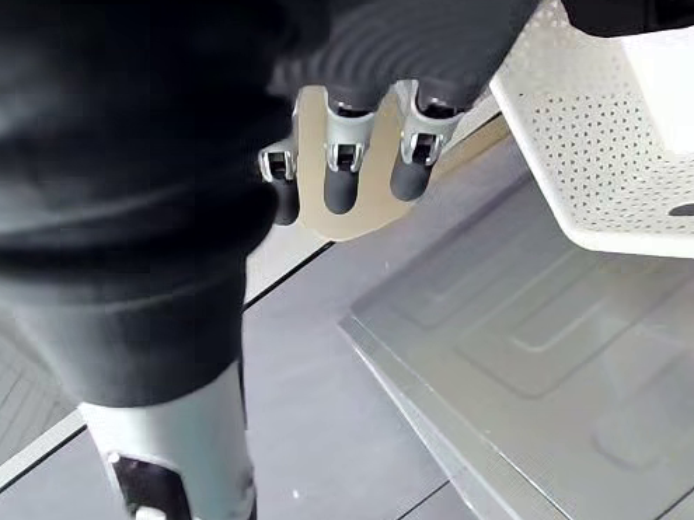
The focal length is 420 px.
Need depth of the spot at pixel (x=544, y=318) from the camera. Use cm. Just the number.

47.7

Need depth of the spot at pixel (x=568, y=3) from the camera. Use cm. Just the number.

34.1

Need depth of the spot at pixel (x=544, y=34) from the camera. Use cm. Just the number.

41.9

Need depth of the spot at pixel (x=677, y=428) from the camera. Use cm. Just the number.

33.0

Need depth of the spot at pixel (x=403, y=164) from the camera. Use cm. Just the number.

18.1

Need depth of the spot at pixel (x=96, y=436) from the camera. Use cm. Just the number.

6.1

